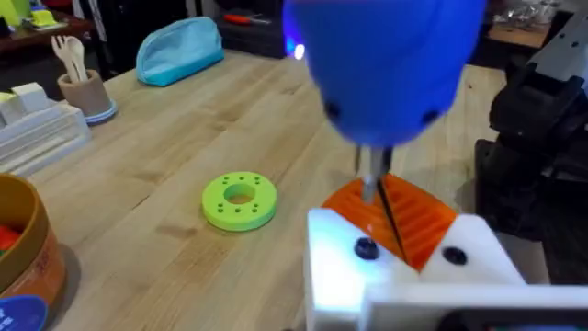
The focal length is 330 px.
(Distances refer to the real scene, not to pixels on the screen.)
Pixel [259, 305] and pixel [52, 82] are 286.6 cm apart.
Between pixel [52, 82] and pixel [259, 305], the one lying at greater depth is pixel [52, 82].
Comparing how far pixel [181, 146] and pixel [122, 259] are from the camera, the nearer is pixel [122, 259].
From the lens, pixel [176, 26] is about 67.3 cm away.
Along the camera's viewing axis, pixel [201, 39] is 72.5 cm out.
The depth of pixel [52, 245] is 27.7 cm.
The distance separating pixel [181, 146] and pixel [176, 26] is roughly 31.3 cm.
